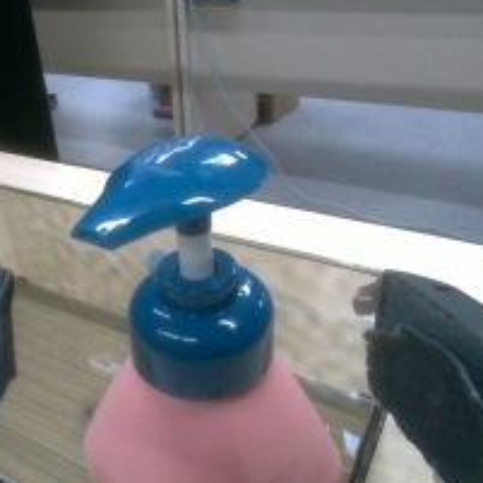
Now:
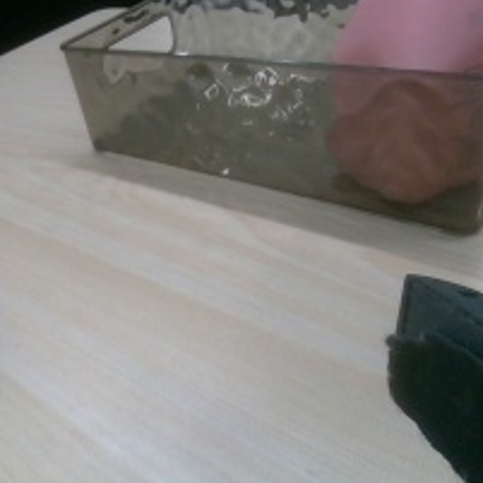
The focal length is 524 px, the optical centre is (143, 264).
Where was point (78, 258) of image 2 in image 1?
out of view
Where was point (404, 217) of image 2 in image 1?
out of view
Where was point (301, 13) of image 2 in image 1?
hidden
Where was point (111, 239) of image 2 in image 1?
out of view
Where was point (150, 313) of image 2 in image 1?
out of view
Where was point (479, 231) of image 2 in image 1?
out of view
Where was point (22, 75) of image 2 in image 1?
out of view
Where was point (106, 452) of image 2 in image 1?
out of view
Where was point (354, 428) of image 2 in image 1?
out of view
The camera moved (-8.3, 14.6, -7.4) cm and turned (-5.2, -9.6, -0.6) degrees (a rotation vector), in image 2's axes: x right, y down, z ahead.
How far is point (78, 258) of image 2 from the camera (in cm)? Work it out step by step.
Match in image 1: out of view, so can't triangulate
Depth ≈ 29.3 cm
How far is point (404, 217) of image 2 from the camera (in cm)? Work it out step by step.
Match in image 1: out of view, so can't triangulate
Depth ≈ 25.7 cm
